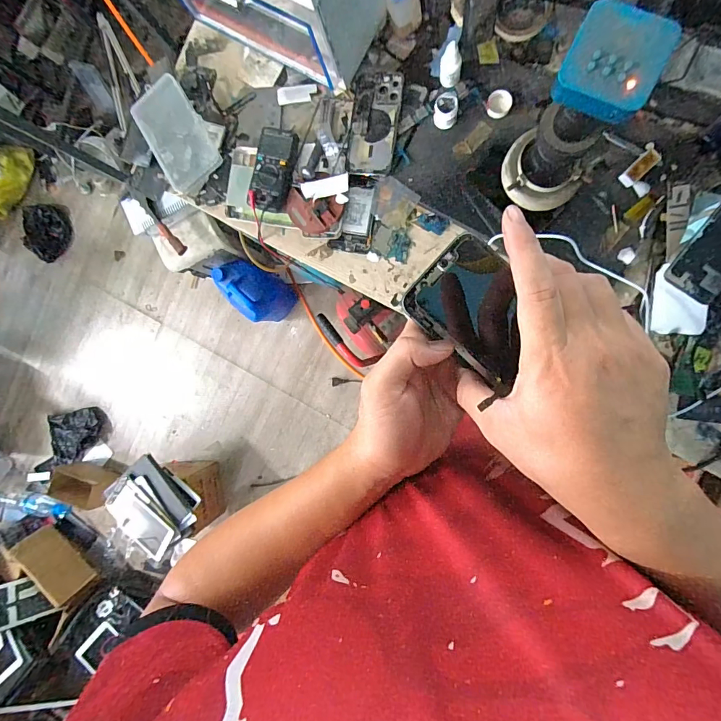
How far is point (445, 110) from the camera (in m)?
0.605
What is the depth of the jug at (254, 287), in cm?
136.3
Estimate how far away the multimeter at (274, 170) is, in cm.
67.9
